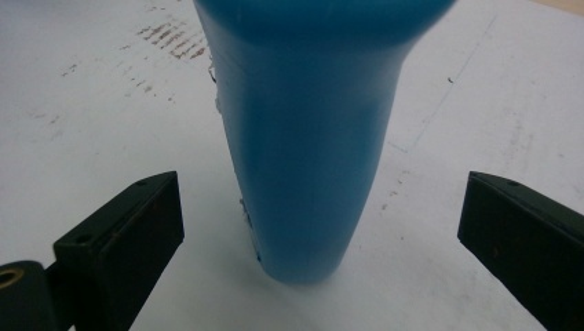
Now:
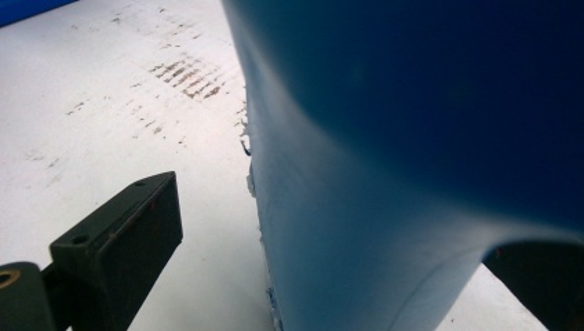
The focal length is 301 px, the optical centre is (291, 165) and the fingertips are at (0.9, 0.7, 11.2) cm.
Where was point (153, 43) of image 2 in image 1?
[139, 6]
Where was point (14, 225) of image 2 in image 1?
[26, 172]
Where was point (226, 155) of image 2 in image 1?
[211, 109]
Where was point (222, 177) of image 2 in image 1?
[209, 128]
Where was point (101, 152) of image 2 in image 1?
[97, 109]
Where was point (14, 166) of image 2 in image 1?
[18, 123]
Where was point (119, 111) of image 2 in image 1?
[110, 71]
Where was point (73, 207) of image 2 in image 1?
[77, 157]
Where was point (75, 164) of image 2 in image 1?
[74, 121]
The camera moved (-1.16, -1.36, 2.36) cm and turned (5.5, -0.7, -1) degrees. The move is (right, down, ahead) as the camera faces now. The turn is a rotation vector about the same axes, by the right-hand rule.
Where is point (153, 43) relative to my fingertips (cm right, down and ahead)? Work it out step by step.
In image 1: (139, 6)
Lens distortion: small
With the camera's turn undone = (139, 6) rotated by (-5.5, 0.7, 1) degrees = (153, 40)
Shift in y = 40 − 43 = -3 px, too small to triangulate
Estimated depth ≈ 29.2 cm
Right of the camera = (x − centre x) × depth / focal length = (153 − 291) × 29.2 / 301 = -13.4 cm
Down from the camera = (y − centre y) × depth / focal length = (43 − 165) × 29.2 / 301 = -11.8 cm
Offset = (right, down, depth) − fingertips = (-13.4, -11.8, 29.2) − (0.9, 0.7, 11.2) = (-14.3, -12.5, 18.0) cm
If I closed now, would that point be between the fingertips? no
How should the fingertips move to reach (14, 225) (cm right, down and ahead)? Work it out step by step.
In image 1: (26, 172)
Lens distortion: small
With the camera's turn undone = (26, 172) rotated by (-5.5, 0.7, 1) degrees = (31, 196)
Shift in y = 196 − 225 = -29 px
Pixels from centre = 196 − 165 = 31 px
Depth = (focal length × move down − pixels from centre × move ahead) / shift = (301 × (-1.36) − 31 × 2.36) / (-29) = (-409.36 − 73.16) / (-29) = -482.52 / (-29) = 16.6 cm
Right of the camera ≈ -15.5 cm
Down from the camera ≈ 3.4 cm
Offset = (right, down, depth) − fingertips = (-15.5, 3.4, 16.6) − (0.9, 0.7, 11.2) = (-16.4, 2.7, 5.4) cm
If I closed now, would that point be between the fingertips? no
